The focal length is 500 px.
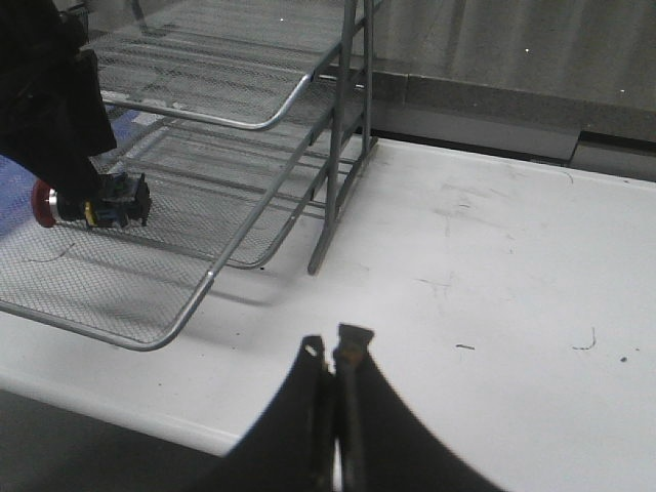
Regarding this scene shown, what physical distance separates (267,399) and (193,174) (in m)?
0.311

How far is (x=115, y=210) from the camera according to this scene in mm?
368

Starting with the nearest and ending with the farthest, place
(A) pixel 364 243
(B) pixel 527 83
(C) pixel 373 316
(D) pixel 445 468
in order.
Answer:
(D) pixel 445 468
(C) pixel 373 316
(A) pixel 364 243
(B) pixel 527 83

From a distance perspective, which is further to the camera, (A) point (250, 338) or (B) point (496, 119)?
(B) point (496, 119)

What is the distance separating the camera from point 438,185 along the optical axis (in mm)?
620

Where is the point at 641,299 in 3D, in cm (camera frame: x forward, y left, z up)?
(47.7, -29.6, -6.1)

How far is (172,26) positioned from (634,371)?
0.560m

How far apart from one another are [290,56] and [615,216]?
405 millimetres

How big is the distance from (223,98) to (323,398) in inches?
14.63

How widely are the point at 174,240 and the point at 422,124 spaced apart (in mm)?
369

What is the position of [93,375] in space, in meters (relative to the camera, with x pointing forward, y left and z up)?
(0.387, 0.176, -0.108)

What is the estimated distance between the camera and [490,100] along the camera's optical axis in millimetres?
634

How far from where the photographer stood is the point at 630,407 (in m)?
0.384

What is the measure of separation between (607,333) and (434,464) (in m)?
0.444

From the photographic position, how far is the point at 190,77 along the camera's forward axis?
1.491ft

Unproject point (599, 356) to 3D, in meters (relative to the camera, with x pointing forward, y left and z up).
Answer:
(0.421, -0.227, -0.101)

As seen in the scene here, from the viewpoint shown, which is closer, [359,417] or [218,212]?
[359,417]

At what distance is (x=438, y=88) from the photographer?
64.5cm

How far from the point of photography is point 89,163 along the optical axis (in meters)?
0.343

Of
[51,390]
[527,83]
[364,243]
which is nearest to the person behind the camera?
[51,390]

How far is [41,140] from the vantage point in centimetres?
29.8

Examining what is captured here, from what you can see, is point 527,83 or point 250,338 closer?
point 250,338

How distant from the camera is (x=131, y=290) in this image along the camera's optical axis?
0.460 m
